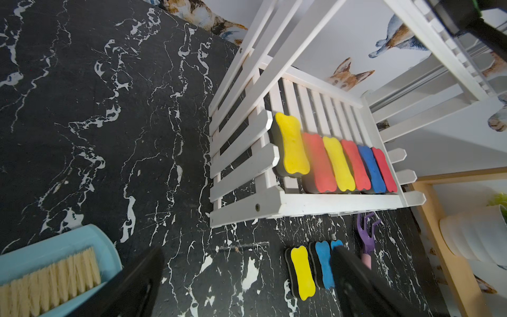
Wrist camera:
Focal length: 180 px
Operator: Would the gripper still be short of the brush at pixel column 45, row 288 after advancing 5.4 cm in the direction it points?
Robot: No.
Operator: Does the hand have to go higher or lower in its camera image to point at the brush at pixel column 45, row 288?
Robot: Head down to aim at the brush at pixel column 45, row 288.
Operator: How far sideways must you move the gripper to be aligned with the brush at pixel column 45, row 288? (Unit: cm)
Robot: Maybe 19 cm to the left.
